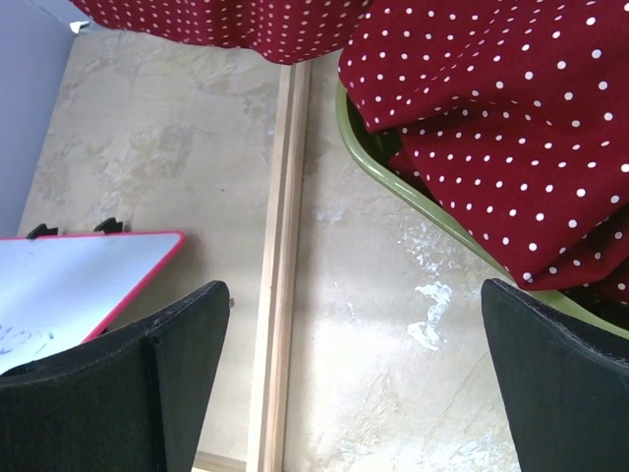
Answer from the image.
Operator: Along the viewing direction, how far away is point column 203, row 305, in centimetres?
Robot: 12.8 cm
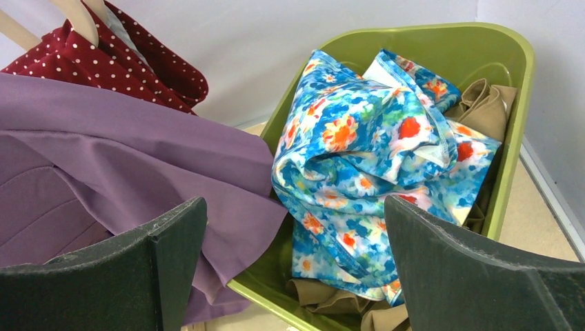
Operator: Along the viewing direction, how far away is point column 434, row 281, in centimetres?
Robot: 9.6 cm
